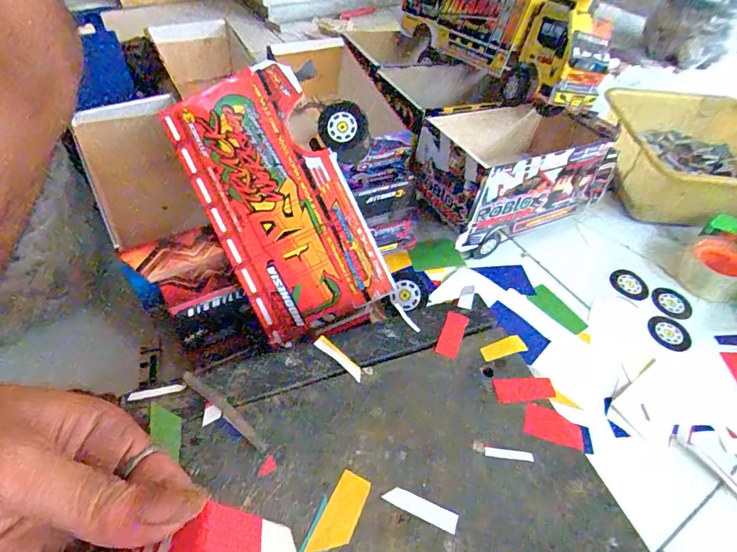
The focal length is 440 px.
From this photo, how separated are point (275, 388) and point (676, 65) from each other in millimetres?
1284

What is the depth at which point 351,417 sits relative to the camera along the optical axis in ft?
0.977

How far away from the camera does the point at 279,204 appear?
430 mm

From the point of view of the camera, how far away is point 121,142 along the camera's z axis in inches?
23.00

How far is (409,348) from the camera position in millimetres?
334

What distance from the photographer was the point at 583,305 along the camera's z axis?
2.069 ft

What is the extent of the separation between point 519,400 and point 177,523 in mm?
237

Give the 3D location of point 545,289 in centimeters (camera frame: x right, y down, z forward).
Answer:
(26.0, 1.9, 64.4)

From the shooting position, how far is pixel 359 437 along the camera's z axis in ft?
0.950

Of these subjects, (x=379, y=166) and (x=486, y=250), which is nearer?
(x=379, y=166)

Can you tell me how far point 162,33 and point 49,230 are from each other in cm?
42.4

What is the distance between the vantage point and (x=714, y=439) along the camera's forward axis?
50.4cm

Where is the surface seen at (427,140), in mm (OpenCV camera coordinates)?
(77, -176, 573)

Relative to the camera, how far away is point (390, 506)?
0.861 feet

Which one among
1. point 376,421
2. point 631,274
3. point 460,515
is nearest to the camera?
point 460,515

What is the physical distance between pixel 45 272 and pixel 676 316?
791 mm

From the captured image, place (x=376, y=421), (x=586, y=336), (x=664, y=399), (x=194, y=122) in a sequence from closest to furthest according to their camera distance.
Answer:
(x=376, y=421)
(x=194, y=122)
(x=664, y=399)
(x=586, y=336)

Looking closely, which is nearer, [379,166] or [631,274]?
[379,166]

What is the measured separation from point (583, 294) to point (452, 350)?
1.292ft

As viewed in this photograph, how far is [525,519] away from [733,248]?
23.63 inches

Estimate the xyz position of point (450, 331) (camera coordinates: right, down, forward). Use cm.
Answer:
(6.4, 4.4, 34.5)

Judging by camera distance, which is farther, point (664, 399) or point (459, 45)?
point (459, 45)

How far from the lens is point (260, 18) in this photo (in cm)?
125.8
